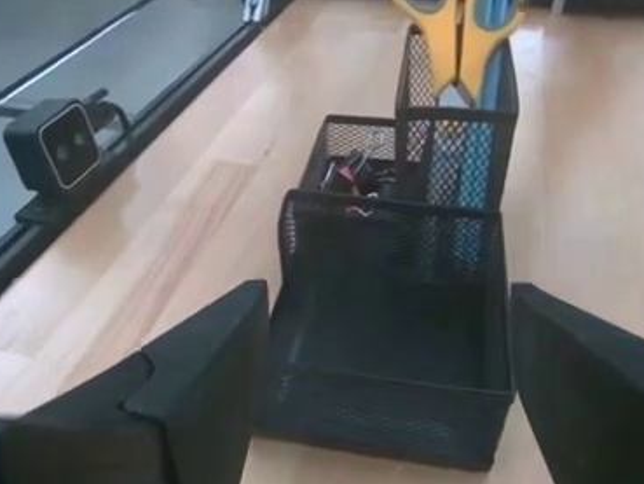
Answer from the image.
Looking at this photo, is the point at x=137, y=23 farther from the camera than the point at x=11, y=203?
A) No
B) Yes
B
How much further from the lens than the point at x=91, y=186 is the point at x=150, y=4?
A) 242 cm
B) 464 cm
A
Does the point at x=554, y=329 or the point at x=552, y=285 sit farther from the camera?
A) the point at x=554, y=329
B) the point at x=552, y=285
B
